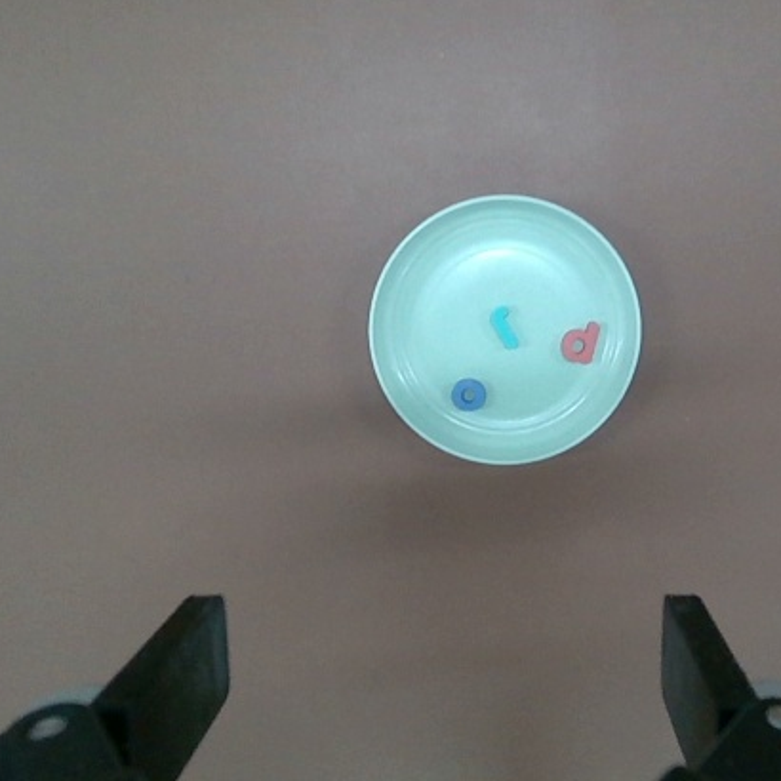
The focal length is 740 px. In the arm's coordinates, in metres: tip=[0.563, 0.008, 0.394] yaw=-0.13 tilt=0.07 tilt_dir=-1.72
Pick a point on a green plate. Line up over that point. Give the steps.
Green plate: pixel (507, 305)
Spot straight below the gripper: (480, 332)
Gap right in the image ≈ 0.021 m
Gap up in the image ≈ 0.020 m
Image right, in the arm's axes = (cos(yaw), sin(yaw)) = (cos(-0.13), sin(-0.13)) = (0.992, -0.130)
Image up, in the arm's axes = (-sin(yaw), cos(yaw)) = (0.130, 0.992)
Move = gap right × image right + gap up × image up = 0.021 × (0.992, -0.130) + 0.020 × (0.130, 0.992) = (0.023, 0.017) m
Goal = tip + move = (0.563, 0.008) + (0.023, 0.017) = (0.586, 0.025) m
Distance to move = √(0.023² + 0.017²) = 0.029 m
Lined up to begin with (within 0.02 m)? 0.029 ≥ 0.02, so no
